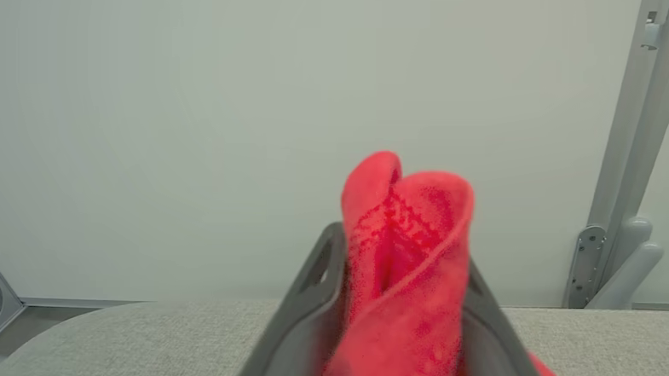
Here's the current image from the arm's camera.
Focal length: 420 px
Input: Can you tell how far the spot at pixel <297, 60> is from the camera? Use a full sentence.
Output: Measured from the camera, the spot at pixel <297, 60> is 19.3 inches away.
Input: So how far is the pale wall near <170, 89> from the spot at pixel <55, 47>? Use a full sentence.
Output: The straight-line distance between the pale wall near <170, 89> and the spot at pixel <55, 47> is 5.9 inches.
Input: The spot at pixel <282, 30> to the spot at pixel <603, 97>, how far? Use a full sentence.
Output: The distance of the spot at pixel <282, 30> from the spot at pixel <603, 97> is about 14.4 inches.
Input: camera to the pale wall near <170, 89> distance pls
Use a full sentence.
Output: From where the picture was taken, the pale wall near <170, 89> is about 21.4 inches away.
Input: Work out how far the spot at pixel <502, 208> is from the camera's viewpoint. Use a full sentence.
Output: The spot at pixel <502, 208> sits 20.9 inches from the camera.
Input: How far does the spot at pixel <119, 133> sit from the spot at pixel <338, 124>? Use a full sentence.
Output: The spot at pixel <338, 124> and the spot at pixel <119, 133> are 12.0 inches apart.
